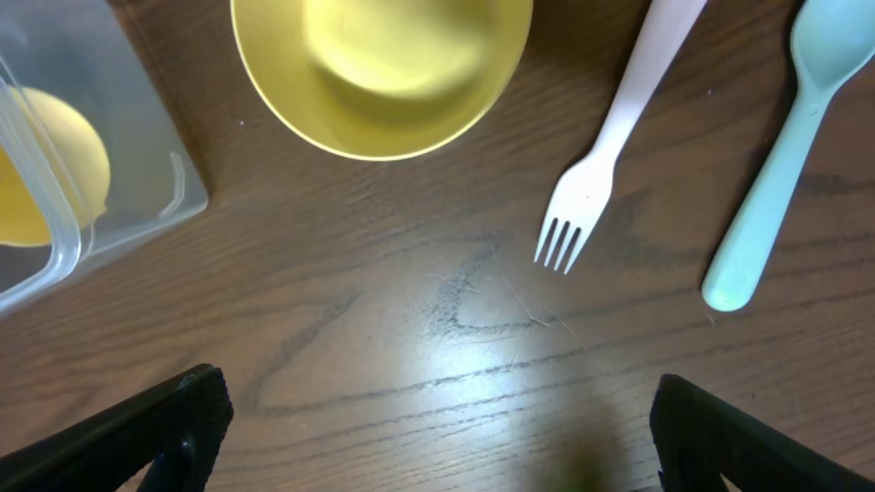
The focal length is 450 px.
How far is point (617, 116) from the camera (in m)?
0.200
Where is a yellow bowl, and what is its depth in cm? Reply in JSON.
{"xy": [380, 74], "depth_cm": 21.7}
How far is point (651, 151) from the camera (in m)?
0.209
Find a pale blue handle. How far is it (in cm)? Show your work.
Pixel: (733, 275)
Edges: (718, 310), (817, 95)
Apparent span = √((817 − 718)² + (310 − 95)²) = 237 px
Real span ≈ 10.3 cm
Distance = focal length × real span / apparent span = 450 × 10.3 / 237 = 19.6 cm
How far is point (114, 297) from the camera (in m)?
0.272
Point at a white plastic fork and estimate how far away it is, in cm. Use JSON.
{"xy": [581, 193], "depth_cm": 21.5}
